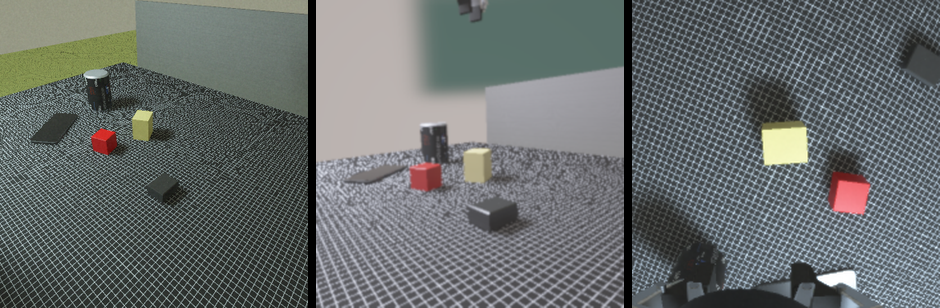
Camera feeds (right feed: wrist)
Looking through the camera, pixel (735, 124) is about 0.48m away.
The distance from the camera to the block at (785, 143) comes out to 0.43m.
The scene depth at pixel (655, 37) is 0.45m.
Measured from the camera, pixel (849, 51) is 0.47m away.
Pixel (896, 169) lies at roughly 0.51m from the camera.
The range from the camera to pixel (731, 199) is 0.50m.
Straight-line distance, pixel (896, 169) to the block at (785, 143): 0.17m.
